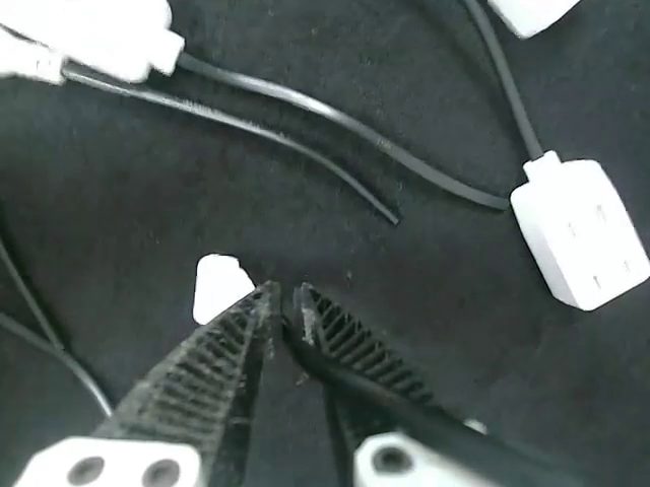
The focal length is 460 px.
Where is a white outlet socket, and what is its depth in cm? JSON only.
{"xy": [584, 245], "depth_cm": 16.1}
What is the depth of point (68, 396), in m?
0.175
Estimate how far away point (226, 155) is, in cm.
16.2
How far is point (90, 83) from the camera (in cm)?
15.2
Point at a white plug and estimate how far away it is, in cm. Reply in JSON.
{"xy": [218, 289], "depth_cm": 16.8}
